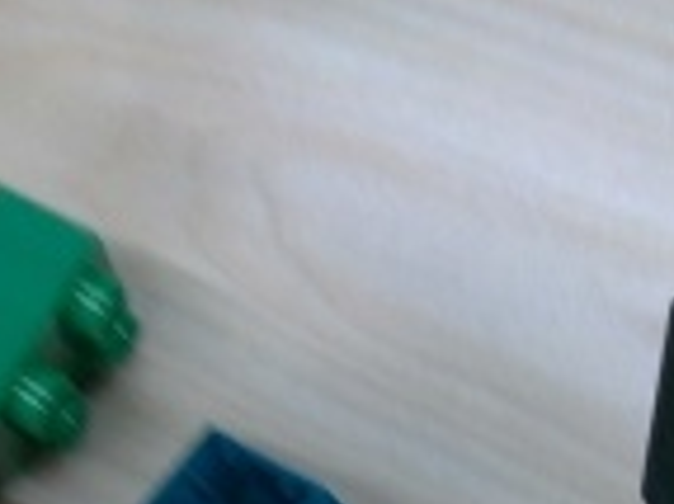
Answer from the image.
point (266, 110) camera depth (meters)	0.187
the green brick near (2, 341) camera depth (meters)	0.136
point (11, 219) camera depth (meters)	0.143
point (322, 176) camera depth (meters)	0.183
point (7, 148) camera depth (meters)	0.182
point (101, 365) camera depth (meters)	0.159
